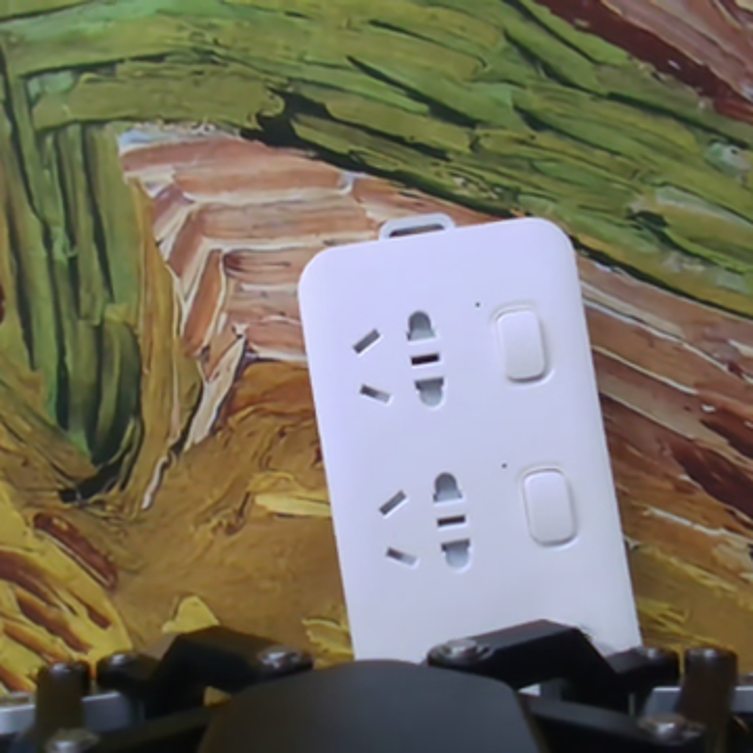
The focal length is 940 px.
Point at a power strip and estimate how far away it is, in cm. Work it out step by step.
Position in the image: (444, 310)
Edges: (324, 464), (601, 420)
Size in pixels = sqrt((601 - 324)^2 + (464 - 420)^2) = 280 px
Physical size ≈ 7.1 cm
Depth = focal length * physical size / size in pixels = 940 * 7.1 / 280 = 23.8 cm
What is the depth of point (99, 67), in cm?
26.3
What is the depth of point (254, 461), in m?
0.263
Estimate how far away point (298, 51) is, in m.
0.267
